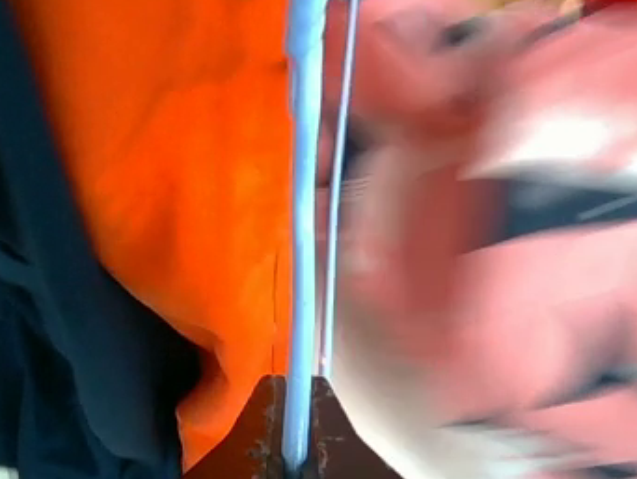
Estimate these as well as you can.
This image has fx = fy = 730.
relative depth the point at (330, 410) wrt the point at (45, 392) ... -269 mm
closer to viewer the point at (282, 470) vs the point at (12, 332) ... The point at (282, 470)
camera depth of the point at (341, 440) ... 102 mm
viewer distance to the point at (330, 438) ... 103 mm
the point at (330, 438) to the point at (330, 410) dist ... 14 mm
